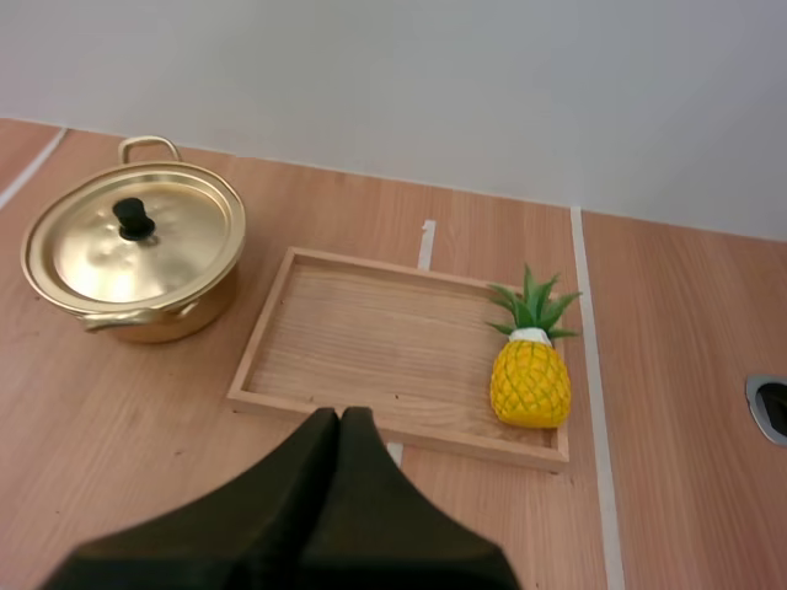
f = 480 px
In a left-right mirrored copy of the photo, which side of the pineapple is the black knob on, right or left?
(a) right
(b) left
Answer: a
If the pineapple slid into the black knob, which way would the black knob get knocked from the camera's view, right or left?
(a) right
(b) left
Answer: b
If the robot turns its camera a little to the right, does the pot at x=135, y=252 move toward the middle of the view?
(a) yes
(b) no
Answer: b
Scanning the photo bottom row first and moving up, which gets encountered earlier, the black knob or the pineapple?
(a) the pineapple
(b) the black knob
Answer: a
